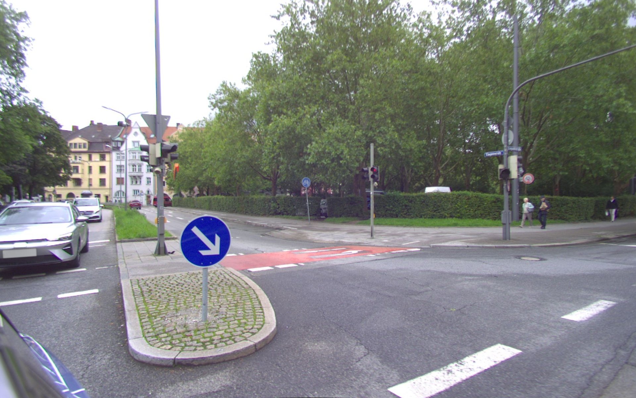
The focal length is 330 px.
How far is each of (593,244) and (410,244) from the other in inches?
287

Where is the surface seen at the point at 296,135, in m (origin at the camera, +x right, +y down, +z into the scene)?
(-0.95, -3.60, 19.63)

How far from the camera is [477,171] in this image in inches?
2133

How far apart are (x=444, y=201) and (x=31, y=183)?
6125cm

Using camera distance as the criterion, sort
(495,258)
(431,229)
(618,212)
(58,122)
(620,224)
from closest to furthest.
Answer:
(495,258)
(431,229)
(620,224)
(618,212)
(58,122)

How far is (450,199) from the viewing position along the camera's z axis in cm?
2174

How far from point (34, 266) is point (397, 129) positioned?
19263mm

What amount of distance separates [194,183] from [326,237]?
49.7 metres

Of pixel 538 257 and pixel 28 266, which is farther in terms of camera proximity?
pixel 538 257

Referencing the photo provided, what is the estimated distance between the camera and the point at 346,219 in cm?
2434

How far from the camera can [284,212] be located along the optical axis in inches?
1101

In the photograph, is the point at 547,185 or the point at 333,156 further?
the point at 547,185

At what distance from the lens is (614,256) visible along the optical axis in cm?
931

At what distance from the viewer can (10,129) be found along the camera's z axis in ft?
75.7

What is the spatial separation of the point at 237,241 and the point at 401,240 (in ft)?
21.8

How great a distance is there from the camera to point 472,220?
834 inches

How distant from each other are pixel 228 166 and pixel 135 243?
80.2 feet

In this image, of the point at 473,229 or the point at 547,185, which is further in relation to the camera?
the point at 547,185

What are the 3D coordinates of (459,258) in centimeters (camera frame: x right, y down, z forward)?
(406, 163, 914)

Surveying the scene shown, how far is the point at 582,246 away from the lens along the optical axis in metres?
11.7

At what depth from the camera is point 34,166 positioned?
186 ft

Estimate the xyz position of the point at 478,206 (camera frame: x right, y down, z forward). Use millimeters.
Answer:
(10634, 525, 21277)

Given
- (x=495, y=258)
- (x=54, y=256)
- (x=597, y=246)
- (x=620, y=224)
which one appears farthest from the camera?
(x=620, y=224)
